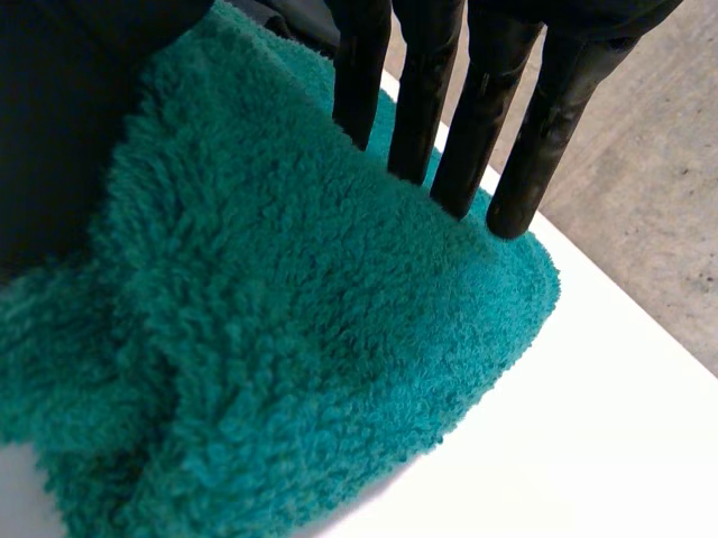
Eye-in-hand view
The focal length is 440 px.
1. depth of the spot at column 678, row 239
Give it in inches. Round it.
I'd say 21in.
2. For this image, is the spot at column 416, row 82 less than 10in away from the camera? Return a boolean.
true
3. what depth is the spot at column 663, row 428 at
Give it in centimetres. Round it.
About 26cm.
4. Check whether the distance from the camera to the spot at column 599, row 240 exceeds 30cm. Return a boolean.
true
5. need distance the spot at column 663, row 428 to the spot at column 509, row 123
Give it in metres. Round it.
Roughly 0.51m in a straight line.
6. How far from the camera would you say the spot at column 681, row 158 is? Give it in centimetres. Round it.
The camera is 54cm from the spot at column 681, row 158.
